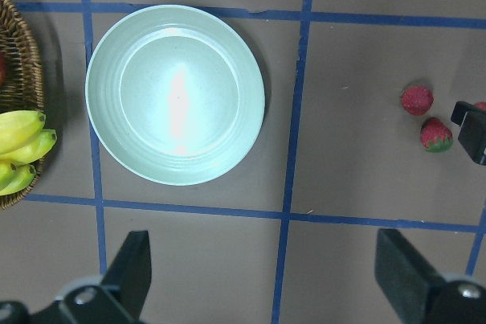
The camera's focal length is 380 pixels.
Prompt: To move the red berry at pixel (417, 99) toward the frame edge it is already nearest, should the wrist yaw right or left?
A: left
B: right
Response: A

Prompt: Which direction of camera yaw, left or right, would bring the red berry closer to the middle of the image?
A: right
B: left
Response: A

